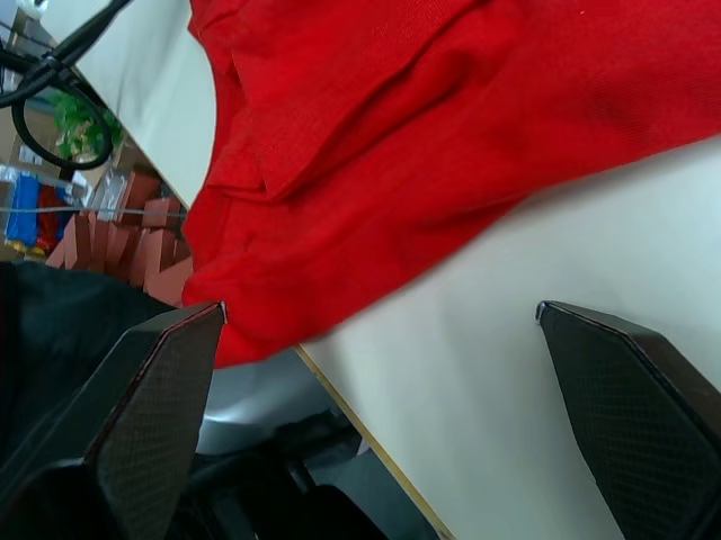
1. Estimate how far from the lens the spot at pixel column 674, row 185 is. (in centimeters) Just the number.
8.5
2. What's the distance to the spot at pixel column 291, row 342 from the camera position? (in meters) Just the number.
0.137
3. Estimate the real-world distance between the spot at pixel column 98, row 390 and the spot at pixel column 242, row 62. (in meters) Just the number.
0.142
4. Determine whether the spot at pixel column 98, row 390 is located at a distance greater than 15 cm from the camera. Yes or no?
No
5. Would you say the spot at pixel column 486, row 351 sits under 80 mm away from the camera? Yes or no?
No
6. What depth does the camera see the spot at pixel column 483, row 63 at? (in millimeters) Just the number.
107
